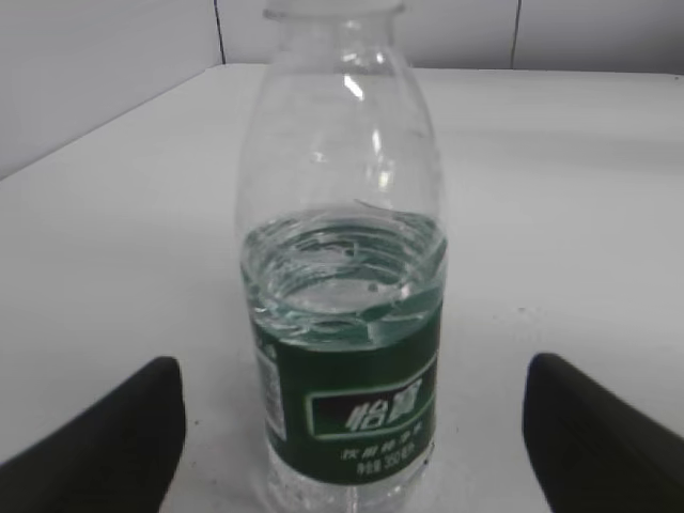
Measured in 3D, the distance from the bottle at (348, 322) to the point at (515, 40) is 62.2 cm.
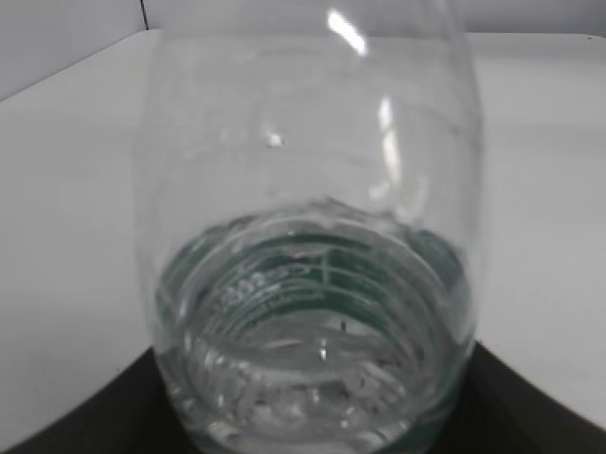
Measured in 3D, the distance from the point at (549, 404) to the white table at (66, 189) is 27.4 cm.
